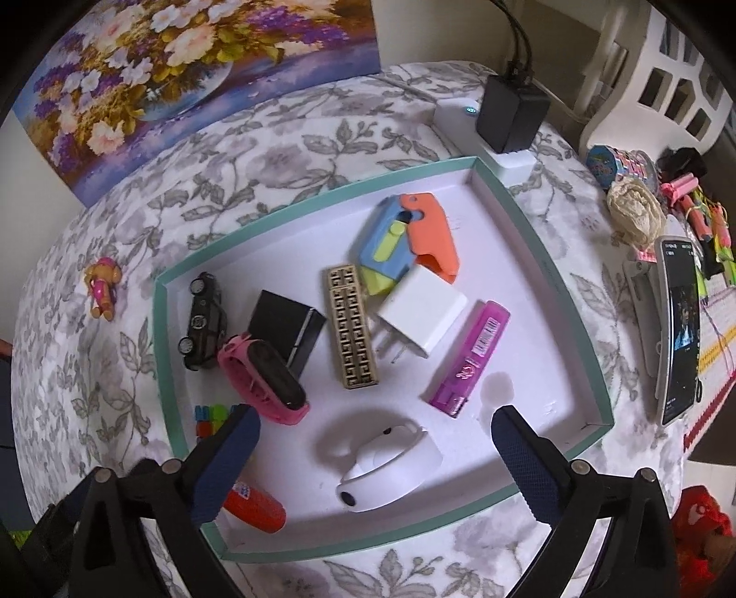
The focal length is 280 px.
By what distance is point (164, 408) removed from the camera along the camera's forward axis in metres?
0.16

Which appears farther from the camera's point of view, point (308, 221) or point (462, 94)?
point (462, 94)

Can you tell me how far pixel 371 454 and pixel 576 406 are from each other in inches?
6.01

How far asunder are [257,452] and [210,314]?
4.07 inches

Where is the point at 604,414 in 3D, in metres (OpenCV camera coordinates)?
(0.161, 0.063, 0.140)

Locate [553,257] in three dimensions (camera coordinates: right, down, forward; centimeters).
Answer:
(15.1, -5.6, 19.7)

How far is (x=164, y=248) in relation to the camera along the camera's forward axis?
233 millimetres

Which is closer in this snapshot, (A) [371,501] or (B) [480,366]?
(A) [371,501]

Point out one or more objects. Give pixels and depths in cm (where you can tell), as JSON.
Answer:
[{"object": "teal-rimmed tray", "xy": [542, 256], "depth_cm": 17.2}, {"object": "phone", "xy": [680, 323]}, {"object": "flower painting", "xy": [193, 74]}, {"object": "black adapter", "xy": [511, 115], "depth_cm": 15.1}, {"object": "pink watch", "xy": [263, 377], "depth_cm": 14.2}, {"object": "orange glue stick", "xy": [257, 505], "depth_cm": 13.9}]

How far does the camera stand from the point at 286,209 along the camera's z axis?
0.631ft

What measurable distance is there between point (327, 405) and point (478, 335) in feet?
0.35

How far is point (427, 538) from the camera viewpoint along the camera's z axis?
0.15 m

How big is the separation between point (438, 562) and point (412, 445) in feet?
0.36

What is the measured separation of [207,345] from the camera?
0.564ft

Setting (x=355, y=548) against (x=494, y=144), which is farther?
(x=494, y=144)

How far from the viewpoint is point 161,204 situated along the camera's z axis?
0.24m

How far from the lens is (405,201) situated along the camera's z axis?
194 millimetres

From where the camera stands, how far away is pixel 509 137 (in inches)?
6.77
